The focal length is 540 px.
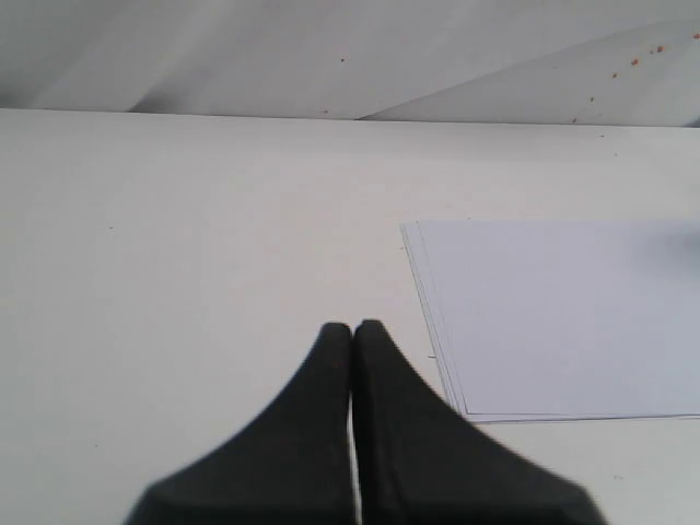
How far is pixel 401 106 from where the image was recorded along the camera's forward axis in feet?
2.34

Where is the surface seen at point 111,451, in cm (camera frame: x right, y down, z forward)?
(-13.1, 11.8, 30.2)

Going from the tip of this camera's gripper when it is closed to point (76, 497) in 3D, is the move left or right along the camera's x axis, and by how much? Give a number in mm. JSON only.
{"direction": "left", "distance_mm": 141}

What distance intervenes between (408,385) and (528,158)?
0.58 m

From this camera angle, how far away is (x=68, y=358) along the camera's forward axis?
1.167 ft

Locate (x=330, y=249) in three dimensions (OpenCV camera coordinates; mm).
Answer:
(-15, 10, 460)

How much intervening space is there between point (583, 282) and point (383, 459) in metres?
0.41

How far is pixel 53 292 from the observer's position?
40.7 cm

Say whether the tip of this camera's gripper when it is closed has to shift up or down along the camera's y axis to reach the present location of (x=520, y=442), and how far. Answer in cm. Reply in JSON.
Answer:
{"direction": "down", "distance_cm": 8.7}

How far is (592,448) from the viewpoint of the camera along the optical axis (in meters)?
0.32

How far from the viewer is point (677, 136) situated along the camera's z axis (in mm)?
694

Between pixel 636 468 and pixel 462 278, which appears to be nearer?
pixel 636 468

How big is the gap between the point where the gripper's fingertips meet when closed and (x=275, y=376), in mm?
240

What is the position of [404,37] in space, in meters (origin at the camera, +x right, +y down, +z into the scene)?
(0.068, -0.242, 0.651)

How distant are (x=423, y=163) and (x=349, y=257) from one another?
0.20 m

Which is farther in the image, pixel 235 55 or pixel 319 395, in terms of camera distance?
pixel 235 55

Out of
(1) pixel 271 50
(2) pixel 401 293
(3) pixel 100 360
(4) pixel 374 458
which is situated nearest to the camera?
(4) pixel 374 458

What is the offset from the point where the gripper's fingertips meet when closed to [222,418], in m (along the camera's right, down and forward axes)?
(-0.076, 0.075, 0.201)

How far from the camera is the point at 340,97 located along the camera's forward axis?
70.4cm

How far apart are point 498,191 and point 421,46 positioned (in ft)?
0.74

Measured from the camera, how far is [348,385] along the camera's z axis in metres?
0.09

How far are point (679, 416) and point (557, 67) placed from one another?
47.4 centimetres

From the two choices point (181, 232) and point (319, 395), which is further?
point (181, 232)

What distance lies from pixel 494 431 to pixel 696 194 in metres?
0.40

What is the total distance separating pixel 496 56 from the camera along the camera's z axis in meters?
0.67

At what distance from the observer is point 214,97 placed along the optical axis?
706mm

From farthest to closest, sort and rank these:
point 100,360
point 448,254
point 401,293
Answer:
point 448,254
point 401,293
point 100,360
